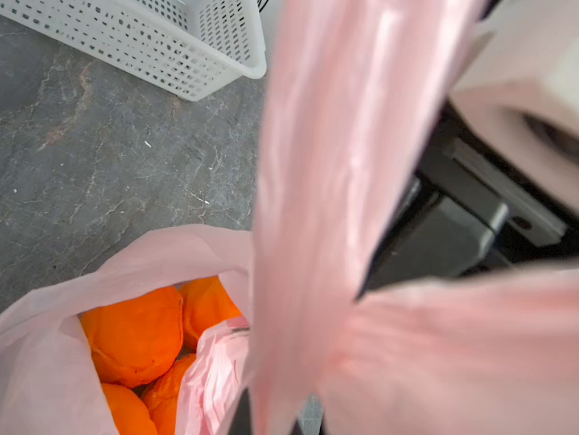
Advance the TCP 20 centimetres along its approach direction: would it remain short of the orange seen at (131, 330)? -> No.
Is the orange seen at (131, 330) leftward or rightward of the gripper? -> left
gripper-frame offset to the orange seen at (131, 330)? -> Left by 8.9 centimetres, down by 11.3 centimetres and forward by 12.7 centimetres.
